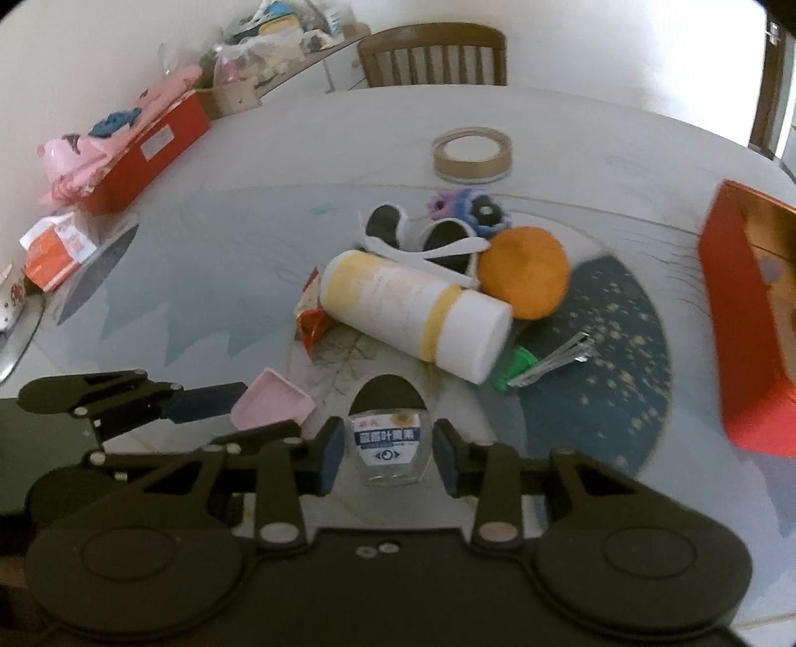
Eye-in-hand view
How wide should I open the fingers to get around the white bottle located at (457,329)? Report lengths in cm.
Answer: 4.2 centimetres or so.
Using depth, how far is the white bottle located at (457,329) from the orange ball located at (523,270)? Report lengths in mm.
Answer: I get 47 millimetres.
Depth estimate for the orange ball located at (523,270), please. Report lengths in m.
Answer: Estimated at 0.177 metres.
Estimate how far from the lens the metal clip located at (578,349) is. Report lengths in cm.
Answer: Roughly 18.5 centimetres from the viewpoint.
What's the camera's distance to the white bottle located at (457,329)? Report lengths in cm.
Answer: It's 17.2 centimetres away.
